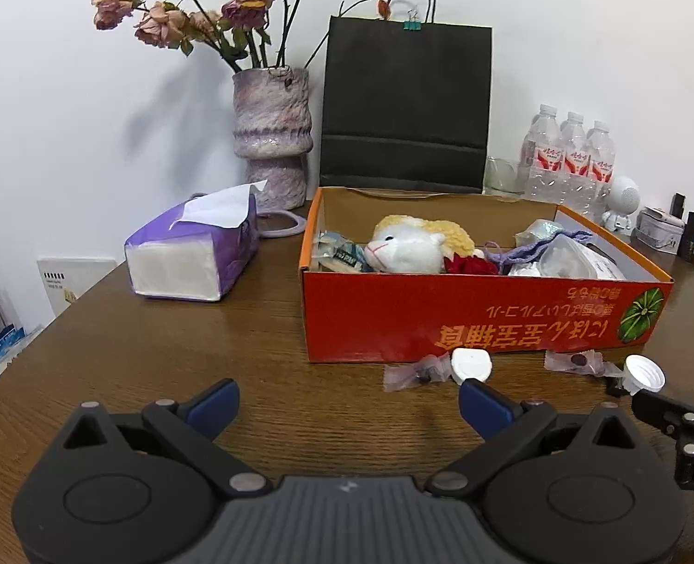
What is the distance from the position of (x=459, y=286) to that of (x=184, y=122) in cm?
66.0

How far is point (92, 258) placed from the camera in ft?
2.539

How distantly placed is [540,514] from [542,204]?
0.454m

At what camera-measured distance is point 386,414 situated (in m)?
0.193

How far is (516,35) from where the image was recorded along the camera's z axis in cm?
45.8

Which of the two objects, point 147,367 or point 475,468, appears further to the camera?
point 147,367

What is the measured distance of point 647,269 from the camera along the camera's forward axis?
0.805 ft

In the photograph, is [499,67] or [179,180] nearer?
[499,67]

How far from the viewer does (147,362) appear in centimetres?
22.5

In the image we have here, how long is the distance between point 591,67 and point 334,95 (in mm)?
520

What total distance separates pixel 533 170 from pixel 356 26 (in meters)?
0.385

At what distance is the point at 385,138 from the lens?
1.610 feet

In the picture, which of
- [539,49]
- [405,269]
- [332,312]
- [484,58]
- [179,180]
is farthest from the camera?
[179,180]

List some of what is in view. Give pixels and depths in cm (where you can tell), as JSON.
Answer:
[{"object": "white oval case", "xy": [471, 364], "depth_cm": 21.4}, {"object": "purple tissue box", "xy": [194, 254], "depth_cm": 27.7}, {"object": "red cardboard box", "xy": [481, 309], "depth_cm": 21.1}, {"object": "black paper bag", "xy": [405, 106], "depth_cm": 46.5}, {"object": "white bottle cap", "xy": [643, 381]}]

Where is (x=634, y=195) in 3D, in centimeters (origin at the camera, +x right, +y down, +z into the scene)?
(56.6, -18.0, 49.1)

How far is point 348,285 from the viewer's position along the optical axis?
200 millimetres

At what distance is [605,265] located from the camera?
0.237 m

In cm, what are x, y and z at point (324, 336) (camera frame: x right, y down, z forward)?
(-1.5, 3.5, 22.0)
